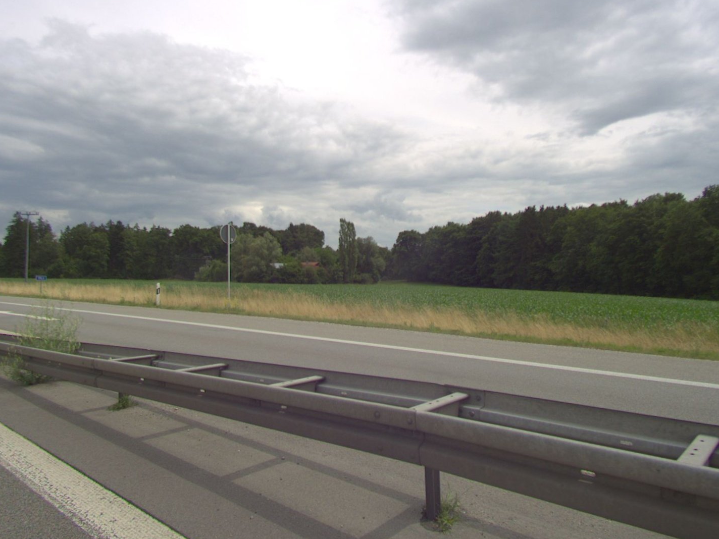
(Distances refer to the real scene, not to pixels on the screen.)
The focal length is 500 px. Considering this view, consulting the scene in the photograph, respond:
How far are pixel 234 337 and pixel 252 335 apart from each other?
677mm

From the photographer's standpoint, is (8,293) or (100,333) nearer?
(100,333)

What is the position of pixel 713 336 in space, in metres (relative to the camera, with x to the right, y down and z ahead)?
(15.02, 2.77, 22.15)

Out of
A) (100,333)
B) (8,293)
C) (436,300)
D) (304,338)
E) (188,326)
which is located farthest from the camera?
(436,300)

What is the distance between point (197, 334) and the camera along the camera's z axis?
11934 mm

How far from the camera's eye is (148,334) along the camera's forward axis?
1227 centimetres

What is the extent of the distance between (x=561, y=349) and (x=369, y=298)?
43699 millimetres

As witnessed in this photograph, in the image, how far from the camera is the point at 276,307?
36007 mm

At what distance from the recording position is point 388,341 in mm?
10992

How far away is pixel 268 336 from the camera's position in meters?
11.7

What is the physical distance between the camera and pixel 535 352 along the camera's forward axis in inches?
380

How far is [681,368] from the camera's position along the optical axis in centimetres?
819

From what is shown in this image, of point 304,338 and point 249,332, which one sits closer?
point 304,338

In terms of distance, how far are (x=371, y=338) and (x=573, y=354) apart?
418 centimetres

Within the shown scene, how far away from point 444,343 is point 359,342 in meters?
1.84

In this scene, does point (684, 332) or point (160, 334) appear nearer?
point (160, 334)

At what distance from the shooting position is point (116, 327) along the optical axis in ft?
45.3

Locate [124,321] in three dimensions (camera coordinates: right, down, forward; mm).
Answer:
(-7337, 1579, 15475)

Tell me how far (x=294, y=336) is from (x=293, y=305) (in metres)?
22.8

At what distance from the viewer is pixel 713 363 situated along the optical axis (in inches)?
339

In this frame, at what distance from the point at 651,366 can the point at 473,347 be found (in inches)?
121

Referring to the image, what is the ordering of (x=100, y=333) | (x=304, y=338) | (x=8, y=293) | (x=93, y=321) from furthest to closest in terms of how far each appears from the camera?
(x=8, y=293) → (x=93, y=321) → (x=100, y=333) → (x=304, y=338)

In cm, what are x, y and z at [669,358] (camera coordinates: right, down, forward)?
(548, 154, 920)
